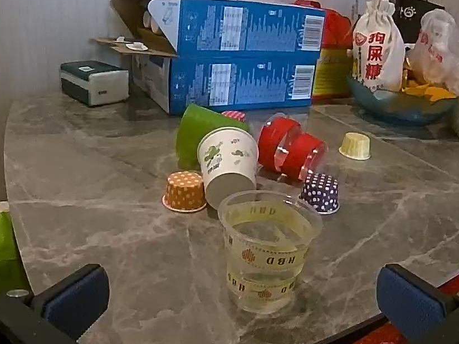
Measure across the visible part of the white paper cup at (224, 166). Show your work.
True span ≈ 5.8 cm
Opposite edges: (201, 171), (256, 160)
Apparent span = √((256 - 201)² + (171 - 160)²) = 56 px
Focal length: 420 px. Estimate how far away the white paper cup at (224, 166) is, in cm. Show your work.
Depth = focal length · true span / apparent span = 420 · 5.8 / 56 = 43.5 cm
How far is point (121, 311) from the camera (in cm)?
28.6
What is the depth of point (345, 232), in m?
0.410
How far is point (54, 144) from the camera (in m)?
0.550
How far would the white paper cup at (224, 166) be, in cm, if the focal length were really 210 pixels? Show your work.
Depth = focal length · true span / apparent span = 210 · 5.8 / 56 = 21.8 cm
